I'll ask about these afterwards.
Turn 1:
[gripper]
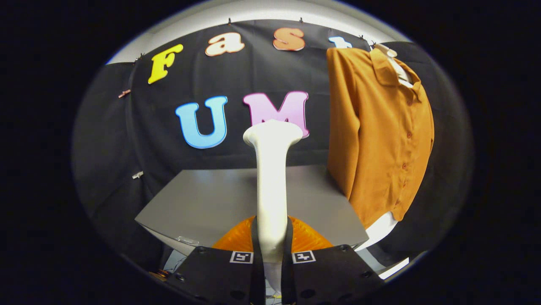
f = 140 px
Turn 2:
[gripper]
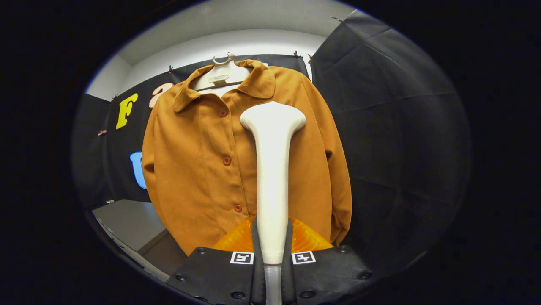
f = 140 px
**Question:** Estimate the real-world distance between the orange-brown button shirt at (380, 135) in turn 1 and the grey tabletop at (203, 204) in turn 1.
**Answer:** 450 mm

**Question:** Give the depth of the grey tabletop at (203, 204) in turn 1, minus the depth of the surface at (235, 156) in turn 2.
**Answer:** 58 mm

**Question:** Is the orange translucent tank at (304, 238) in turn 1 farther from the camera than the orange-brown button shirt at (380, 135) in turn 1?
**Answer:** No

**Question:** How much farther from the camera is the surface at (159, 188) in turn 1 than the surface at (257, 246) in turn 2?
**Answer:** 689 mm

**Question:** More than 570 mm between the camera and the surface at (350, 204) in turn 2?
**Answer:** No

